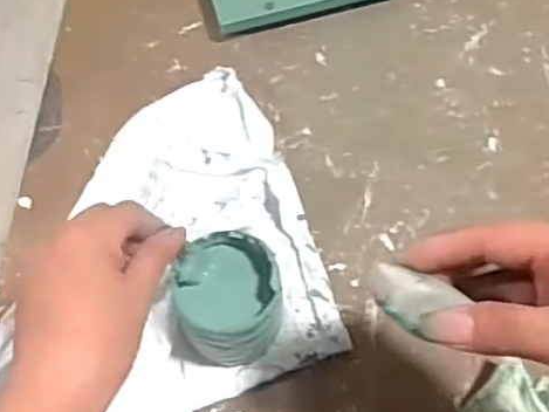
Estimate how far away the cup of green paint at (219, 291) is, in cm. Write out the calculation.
Endpoints: (225, 231), (225, 367)
True size ≈ 8.4 cm
Size in the image = 367 − 231 = 136 px
Focal length ≈ 730 px
Distance = focal length × true size / size in the image = 730 × 8.4 / 136 = 45.1 cm
